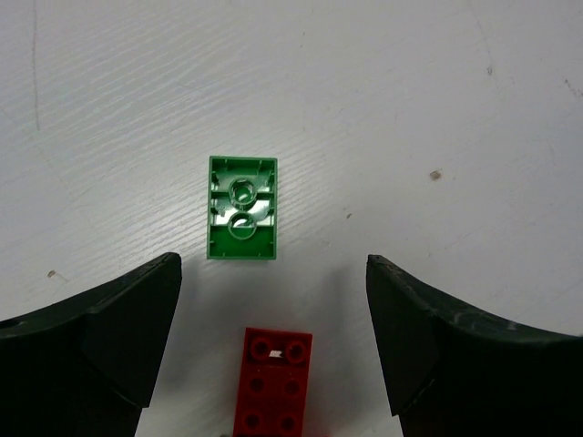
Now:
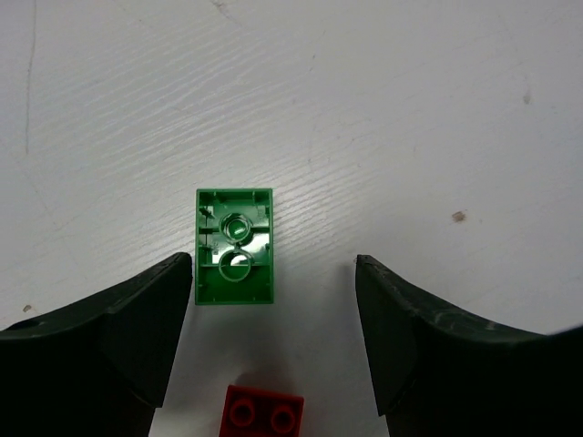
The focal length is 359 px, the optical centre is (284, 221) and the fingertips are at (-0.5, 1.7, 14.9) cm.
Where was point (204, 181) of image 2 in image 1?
[209, 151]
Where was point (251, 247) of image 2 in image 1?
[255, 211]
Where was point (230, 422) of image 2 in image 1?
[251, 357]
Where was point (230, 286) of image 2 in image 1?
[238, 243]
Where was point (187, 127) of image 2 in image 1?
[191, 101]
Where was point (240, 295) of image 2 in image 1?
[246, 251]
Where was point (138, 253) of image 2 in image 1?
[153, 218]
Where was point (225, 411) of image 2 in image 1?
[245, 349]
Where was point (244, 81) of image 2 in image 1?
[241, 57]
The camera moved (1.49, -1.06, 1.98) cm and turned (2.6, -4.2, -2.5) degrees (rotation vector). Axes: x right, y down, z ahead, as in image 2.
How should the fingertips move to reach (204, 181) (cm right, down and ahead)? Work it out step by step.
In image 1: (209, 151)
Lens distortion: small
Corrected for the turn = (209, 151) rotated by (-2.6, 4.2, 2.5) degrees = (239, 166)
Shift in x = 239 - 204 = 35 px
Pixels from centre = 239 - 284 = -45 px
Depth = (focal length * move right - pixels from centre * move ahead) / shift = (359 * 1.49 - (-45) * 1.98) / 35 = (534.91 - (-89.1)) / 35 = 624.01 / 35 = 17.8 cm
Right of the camera = (x - centre x) * depth / focal length = (204 - 284) * 17.8 / 359 = -4.0 cm
Down from the camera = (y - centre y) * depth / focal length = (181 - 221) * 17.8 / 359 = -2.0 cm
Offset = (right, down, depth) - fingertips = (-4.0, -2.0, 17.8) - (-0.5, 1.7, 14.9) = (-3.5, -3.7, 2.9) cm
Between the fingers? no
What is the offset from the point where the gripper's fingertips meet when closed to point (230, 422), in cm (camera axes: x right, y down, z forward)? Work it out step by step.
In image 1: (251, 357)
Lens distortion: small
Corrected for the turn = (251, 357) rotated by (-2.6, 4.2, 2.5) degrees = (271, 374)
Shift in y = 374 - 422 = -48 px
Pixels from centre = 374 - 221 = 153 px
Depth = (focal length * move down - pixels from centre * move ahead) / shift = (359 * (-1.06) - 153 * 1.98) / (-48) = (-380.54 - 302.94) / (-48) = -683.48 / (-48) = 14.2 cm
Right of the camera = (x - centre x) * depth / focal length = (230 - 284) * 14.2 / 359 = -2.1 cm
Down from the camera = (y - centre y) * depth / focal length = (422 - 221) * 14.2 / 359 = 8.0 cm
Offset = (right, down, depth) - fingertips = (-2.1, 8.0, 14.2) - (-0.5, 1.7, 14.9) = (-1.6, 6.3, -0.7) cm
Between the fingers? no
